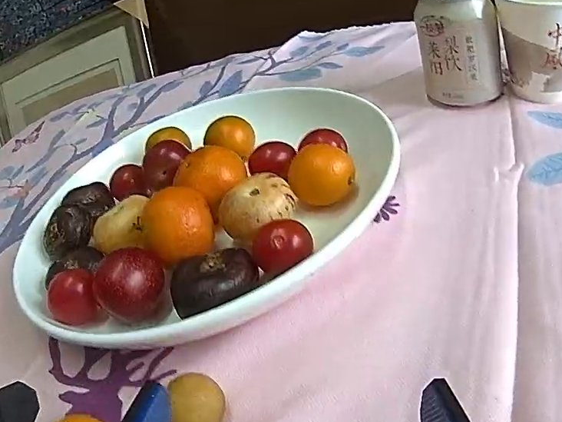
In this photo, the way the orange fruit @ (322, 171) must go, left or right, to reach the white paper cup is right.
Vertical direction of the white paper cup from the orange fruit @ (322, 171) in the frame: up
